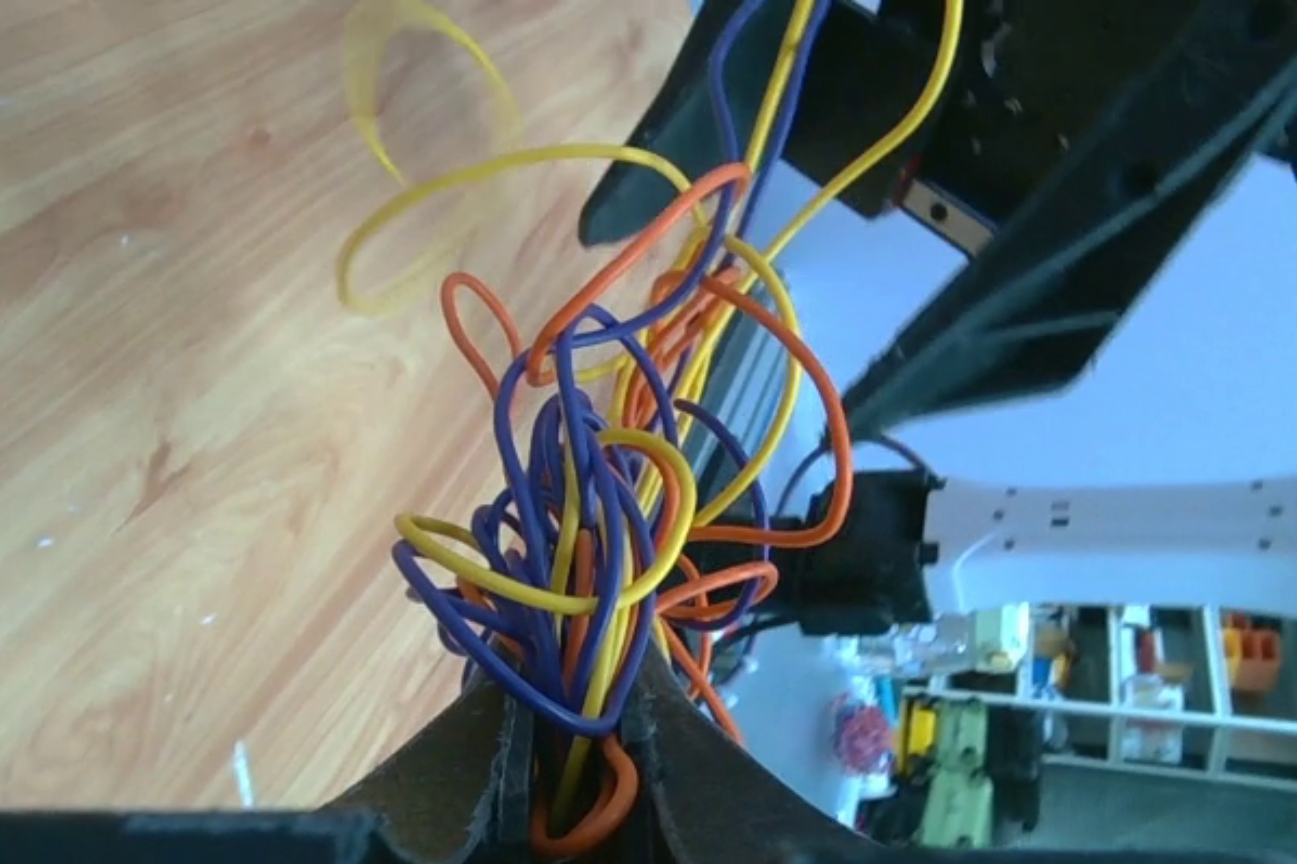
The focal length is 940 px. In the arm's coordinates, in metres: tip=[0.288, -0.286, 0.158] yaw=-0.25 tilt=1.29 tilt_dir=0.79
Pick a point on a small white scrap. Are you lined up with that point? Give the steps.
Small white scrap: pixel (241, 758)
Where the gripper would land if lowered vertically: (27, 619)
Error right in the image: about 0.070 m
Error up in the image: about -0.042 m
Image right, in the arm's axes = (cos(yaw), sin(yaw)) = (cos(-0.25), sin(-0.25)) = (0.969, -0.247)
Image up, in the arm's axes = (-sin(yaw), cos(yaw)) = (0.247, 0.969)
Move = error right * image right + error up * image up = 0.070 * (0.969, -0.247) + (-0.042) * (0.247, 0.969) = (0.057, -0.058) m
Target = tip + move = (0.288, -0.286) + (0.057, -0.058) = (0.345, -0.344) m
Distance to move = sqrt(0.057^2 + (-0.058)^2) = 0.081 m
Lined up (within 0.02 m)? 0.081 >= 0.02, so no
